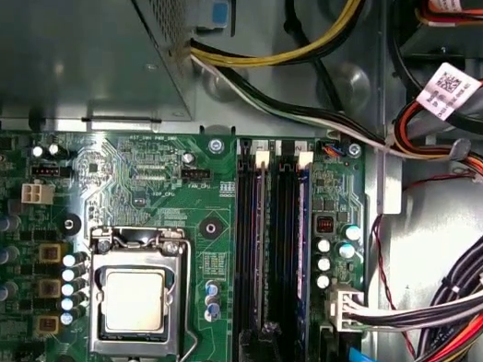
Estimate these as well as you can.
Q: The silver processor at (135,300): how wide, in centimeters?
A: 3.1 cm
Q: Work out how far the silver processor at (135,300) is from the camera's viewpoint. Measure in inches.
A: 7.3 in
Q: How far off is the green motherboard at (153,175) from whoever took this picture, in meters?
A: 0.193 m
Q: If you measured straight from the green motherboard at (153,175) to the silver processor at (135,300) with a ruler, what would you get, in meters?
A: 0.065 m
